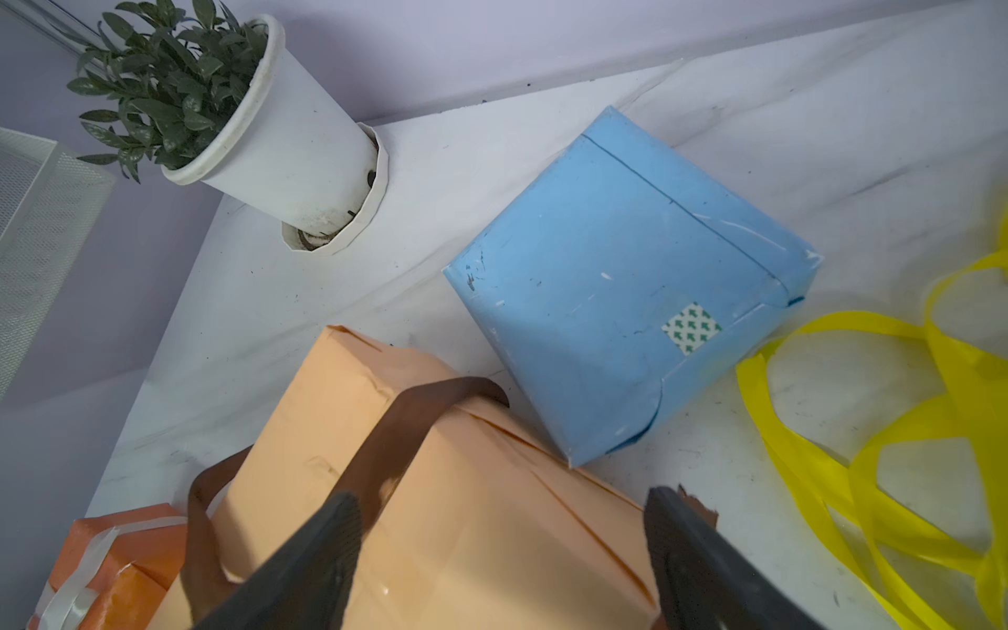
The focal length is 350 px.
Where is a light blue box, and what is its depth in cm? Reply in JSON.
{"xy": [627, 284], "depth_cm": 17.1}
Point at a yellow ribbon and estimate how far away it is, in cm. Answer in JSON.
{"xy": [873, 463], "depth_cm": 16.9}
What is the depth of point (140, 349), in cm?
54.5
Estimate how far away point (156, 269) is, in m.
0.55
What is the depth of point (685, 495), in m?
0.20
